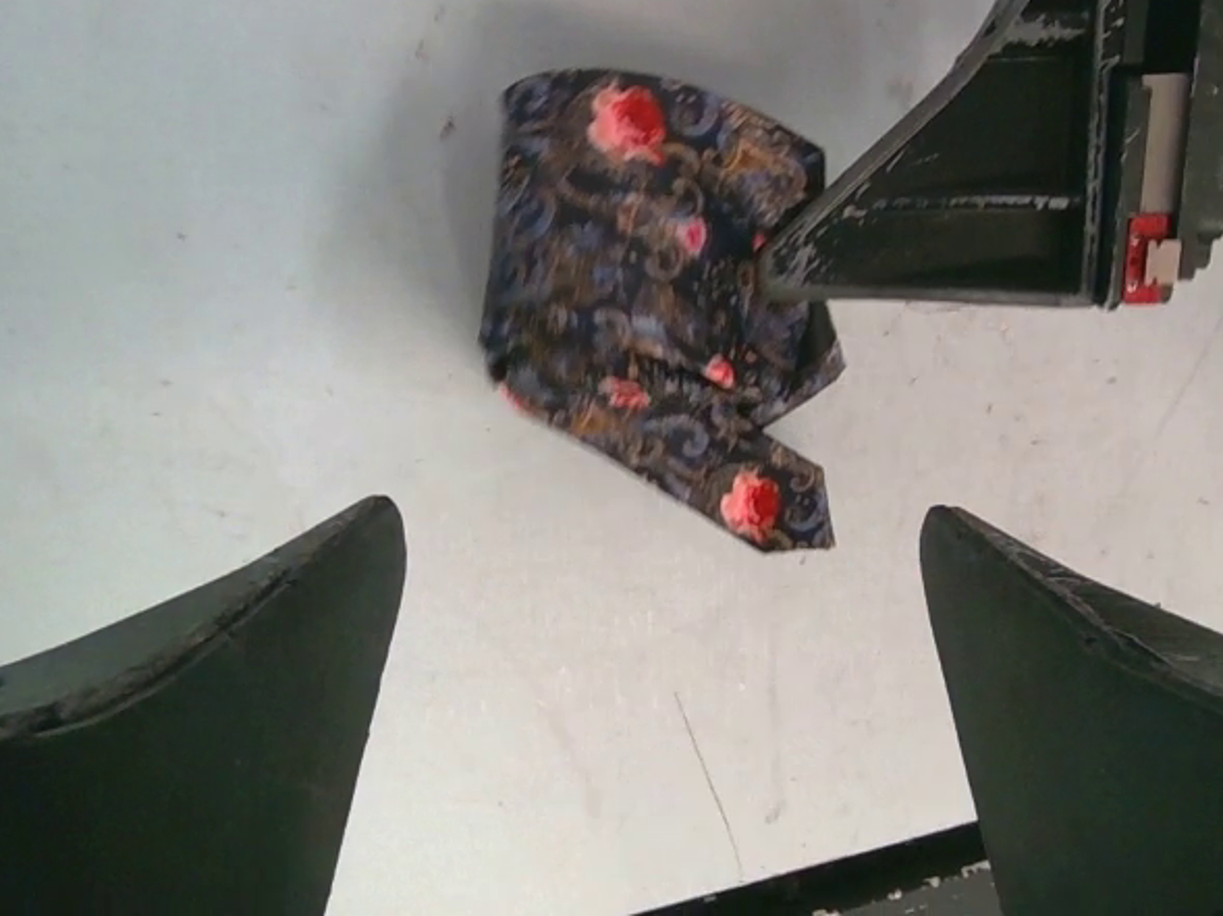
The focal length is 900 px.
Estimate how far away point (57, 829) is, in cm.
6.6
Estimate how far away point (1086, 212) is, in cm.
20.0
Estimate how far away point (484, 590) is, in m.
0.26
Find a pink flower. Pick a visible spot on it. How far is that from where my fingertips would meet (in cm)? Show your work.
Where the fingertips would meet: at (656, 526), depth ≈ 14.9 cm
Pink flower: at (623, 131), depth ≈ 21.5 cm
Forward = object depth - fingertip depth = 21.5 - 14.9 = 6.6 cm
Right of the fingertips ≈ -0.9 cm
Down from the fingertips ≈ -8.7 cm
Total distance = √(forward² + right² + down²) = √(6.6² + (-0.9)² + (-8.7)²) = 11.0 cm
